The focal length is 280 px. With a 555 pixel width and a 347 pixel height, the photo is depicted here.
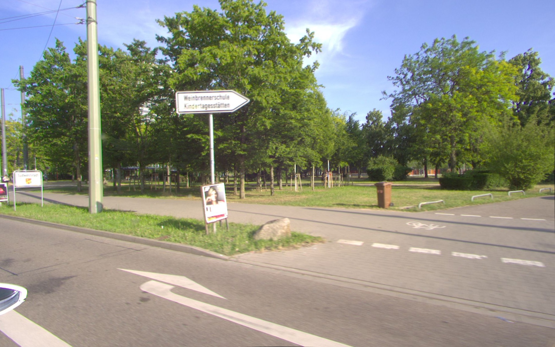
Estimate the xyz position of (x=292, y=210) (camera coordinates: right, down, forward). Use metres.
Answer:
(0.53, 1.11, 10.22)

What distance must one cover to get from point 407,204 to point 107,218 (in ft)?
36.7

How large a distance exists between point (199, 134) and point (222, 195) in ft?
28.9

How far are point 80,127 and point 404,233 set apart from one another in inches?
981

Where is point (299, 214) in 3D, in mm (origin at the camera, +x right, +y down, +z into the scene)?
(715, 1132, 9507)

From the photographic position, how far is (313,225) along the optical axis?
7798 mm

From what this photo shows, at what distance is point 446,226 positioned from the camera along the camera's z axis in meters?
7.15

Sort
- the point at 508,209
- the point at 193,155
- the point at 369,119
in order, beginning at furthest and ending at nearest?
the point at 369,119, the point at 193,155, the point at 508,209

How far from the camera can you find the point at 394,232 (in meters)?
6.73

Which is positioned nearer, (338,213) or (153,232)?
(153,232)

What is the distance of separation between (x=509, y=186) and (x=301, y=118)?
841 inches

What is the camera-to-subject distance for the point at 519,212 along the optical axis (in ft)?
30.3

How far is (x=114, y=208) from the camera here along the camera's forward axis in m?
12.1

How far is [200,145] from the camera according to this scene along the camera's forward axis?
14311mm

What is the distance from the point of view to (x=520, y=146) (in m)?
17.8

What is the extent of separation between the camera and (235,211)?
10.4 meters

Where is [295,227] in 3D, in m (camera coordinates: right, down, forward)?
(0.48, 1.26, 7.62)

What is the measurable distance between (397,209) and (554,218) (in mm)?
4077

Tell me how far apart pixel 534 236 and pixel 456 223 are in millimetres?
1654

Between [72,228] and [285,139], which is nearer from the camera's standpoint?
[72,228]

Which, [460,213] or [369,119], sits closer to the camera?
[460,213]

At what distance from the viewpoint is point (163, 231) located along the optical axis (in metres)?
7.38

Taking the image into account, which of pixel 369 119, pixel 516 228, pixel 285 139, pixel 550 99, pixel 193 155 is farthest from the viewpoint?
pixel 369 119
